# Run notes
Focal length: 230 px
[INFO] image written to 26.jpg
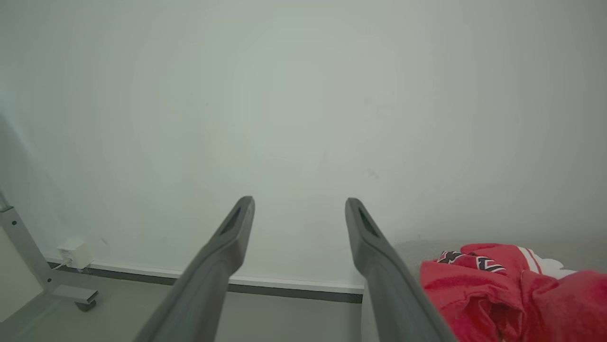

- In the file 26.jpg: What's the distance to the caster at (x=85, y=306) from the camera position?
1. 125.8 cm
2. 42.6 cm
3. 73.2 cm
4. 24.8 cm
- 3
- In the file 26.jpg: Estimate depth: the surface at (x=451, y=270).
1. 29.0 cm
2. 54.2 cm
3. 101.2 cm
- 1
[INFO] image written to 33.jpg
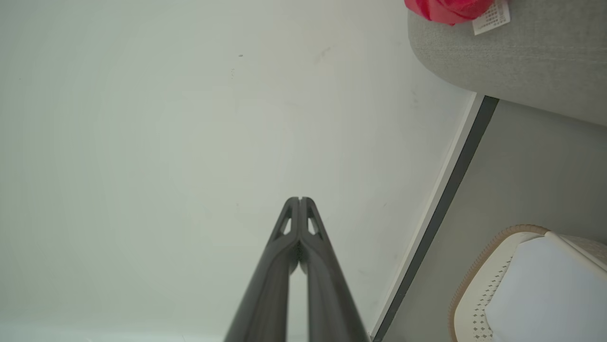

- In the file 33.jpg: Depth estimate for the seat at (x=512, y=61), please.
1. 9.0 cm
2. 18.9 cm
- 2
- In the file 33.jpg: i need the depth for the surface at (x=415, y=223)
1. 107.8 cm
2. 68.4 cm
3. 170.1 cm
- 2
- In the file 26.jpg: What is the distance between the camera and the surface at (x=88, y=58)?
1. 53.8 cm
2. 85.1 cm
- 1
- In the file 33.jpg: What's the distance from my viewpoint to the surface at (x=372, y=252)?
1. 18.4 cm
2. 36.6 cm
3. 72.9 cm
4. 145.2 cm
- 3
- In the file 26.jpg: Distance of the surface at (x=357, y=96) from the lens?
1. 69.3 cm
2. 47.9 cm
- 2
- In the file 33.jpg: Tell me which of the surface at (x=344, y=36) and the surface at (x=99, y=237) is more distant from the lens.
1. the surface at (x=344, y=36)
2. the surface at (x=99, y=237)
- 2
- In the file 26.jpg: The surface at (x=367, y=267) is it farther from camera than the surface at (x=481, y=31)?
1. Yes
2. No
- 2
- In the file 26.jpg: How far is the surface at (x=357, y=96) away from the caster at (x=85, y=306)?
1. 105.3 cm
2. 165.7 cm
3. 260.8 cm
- 1
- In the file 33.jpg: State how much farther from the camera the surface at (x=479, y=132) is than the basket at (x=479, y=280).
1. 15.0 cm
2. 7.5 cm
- 1
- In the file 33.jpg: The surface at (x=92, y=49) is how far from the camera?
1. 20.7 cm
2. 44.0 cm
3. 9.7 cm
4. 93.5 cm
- 2
